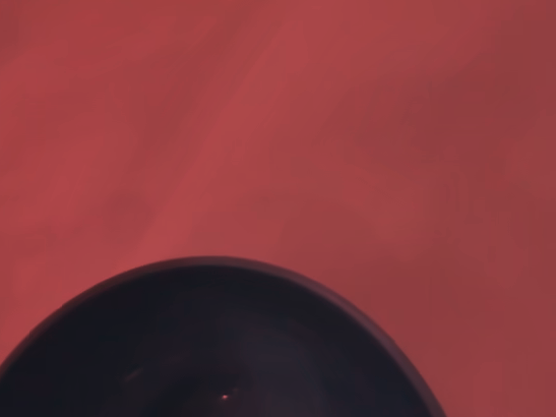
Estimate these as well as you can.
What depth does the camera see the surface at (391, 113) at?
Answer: ~341 mm
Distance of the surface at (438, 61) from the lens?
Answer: ~351 mm
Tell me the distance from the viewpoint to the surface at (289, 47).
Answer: ~395 mm
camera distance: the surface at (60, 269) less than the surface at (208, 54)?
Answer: yes
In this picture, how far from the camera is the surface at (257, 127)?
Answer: ~367 mm
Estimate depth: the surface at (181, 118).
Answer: ~391 mm
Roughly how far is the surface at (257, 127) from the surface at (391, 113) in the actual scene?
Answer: ~80 mm
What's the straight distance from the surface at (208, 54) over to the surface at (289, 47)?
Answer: ~57 mm
